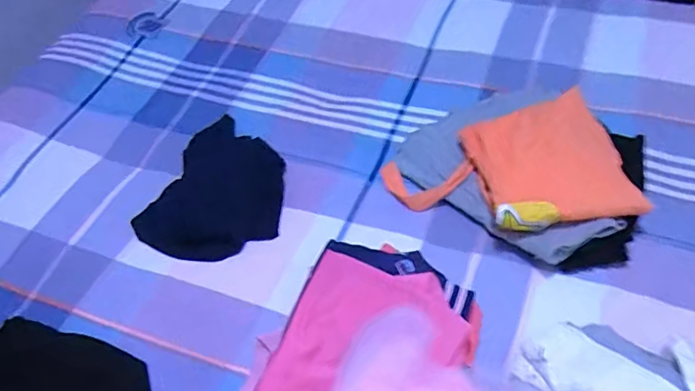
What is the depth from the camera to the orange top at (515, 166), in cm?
77.6
